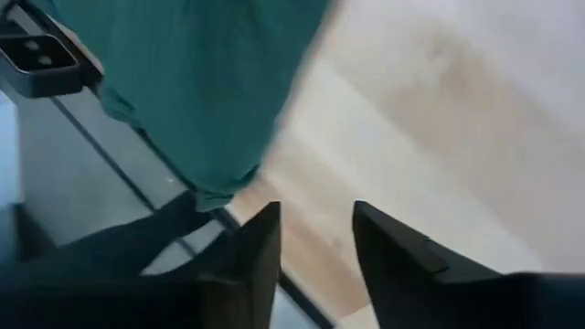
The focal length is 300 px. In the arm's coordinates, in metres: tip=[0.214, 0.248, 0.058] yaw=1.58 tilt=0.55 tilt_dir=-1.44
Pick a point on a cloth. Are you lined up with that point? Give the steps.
Cloth: pixel (197, 56)
Going straight down, the gripper lands at: (374, 157)
Gap right in the picture: about -0.103 m
Gap up in the picture: about 0.049 m
Picture right, in the arm's axes = (cos(yaw), sin(yaw)) = (cos(1.58), sin(1.58)) = (-0.009, 1.000)
Picture up, in the arm's axes = (-sin(yaw), cos(yaw)) = (-1.000, -0.009)
Move = gap right * picture right + gap up * picture up = -0.103 * (-0.009, 1.000) + 0.049 * (-1.000, -0.009) = (-0.048, -0.103) m
Goal = tip + move = (0.214, 0.248) + (-0.048, -0.103) = (0.166, 0.145) m
Length of the move = sqrt((-0.048)^2 + (-0.103)^2) = 0.114 m
Lined up (within 0.02 m)? 0.114 >= 0.02, so no
